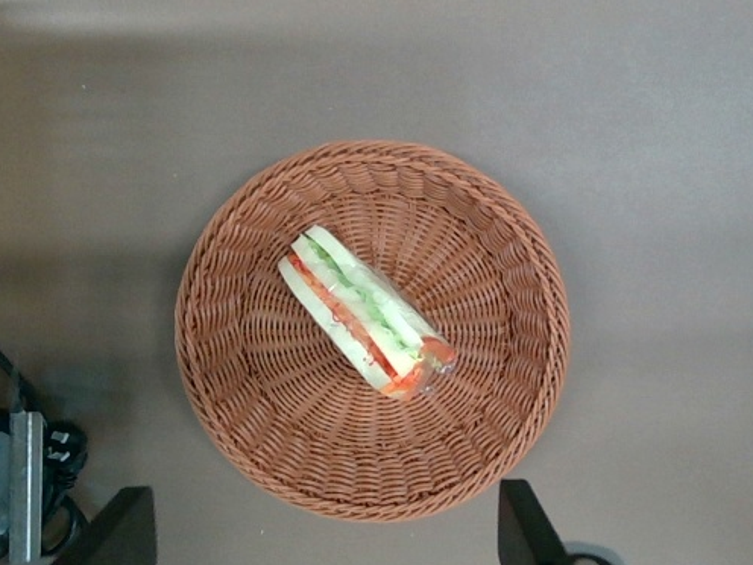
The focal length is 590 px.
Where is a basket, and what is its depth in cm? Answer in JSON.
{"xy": [346, 453], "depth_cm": 49.5}
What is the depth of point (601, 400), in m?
0.506
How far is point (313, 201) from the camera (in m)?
0.454
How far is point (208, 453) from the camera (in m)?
0.506
